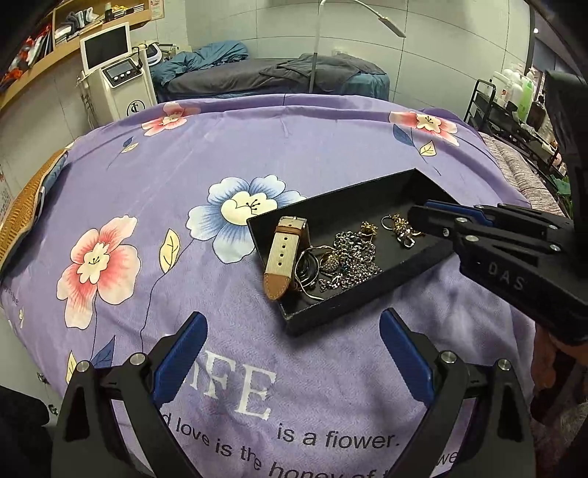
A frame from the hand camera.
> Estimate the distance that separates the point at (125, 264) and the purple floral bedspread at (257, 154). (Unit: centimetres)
around 24.4 cm
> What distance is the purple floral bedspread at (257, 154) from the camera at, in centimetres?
around 32.3 cm
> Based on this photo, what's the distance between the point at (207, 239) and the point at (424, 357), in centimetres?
around 21.6 cm
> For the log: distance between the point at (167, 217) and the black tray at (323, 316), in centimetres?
around 21.9 cm
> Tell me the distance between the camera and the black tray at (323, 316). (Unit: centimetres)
around 14.9 cm
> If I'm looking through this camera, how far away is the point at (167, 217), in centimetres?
around 24.6 cm
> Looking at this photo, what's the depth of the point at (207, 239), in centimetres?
around 22.5 cm
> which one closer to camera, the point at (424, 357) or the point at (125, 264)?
the point at (424, 357)
